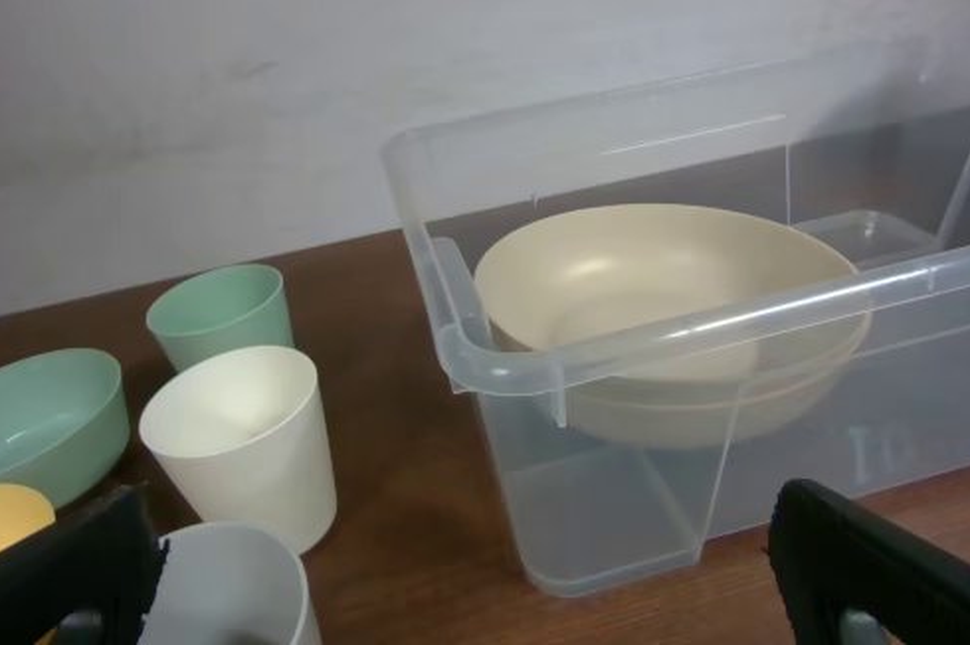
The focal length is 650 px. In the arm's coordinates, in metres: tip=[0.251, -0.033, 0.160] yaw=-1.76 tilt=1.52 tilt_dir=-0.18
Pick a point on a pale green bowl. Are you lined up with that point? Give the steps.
Pale green bowl: at (30, 428)
Going straight down, the gripper lands: below the image
Gap right in the image ≈ -0.314 m
Gap up in the image ≈ 0.250 m
Image right, in the arm's axes = (cos(yaw), sin(yaw)) = (cos(-1.76), sin(-1.76)) = (-0.188, -0.982)
Image up, in the arm's axes = (-sin(yaw), cos(yaw)) = (0.982, -0.188)
Move = gap right · image right + gap up · image up = -0.314 · (-0.188, -0.982) + 0.250 · (0.982, -0.188) = (0.305, 0.261) m
Target = tip + move = (0.251, -0.033) + (0.305, 0.261) = (0.556, 0.228) m
Distance to move = √(0.305² + 0.261²) = 0.401 m
Lined up (within 0.02 m)? 0.401 ≥ 0.02, so no
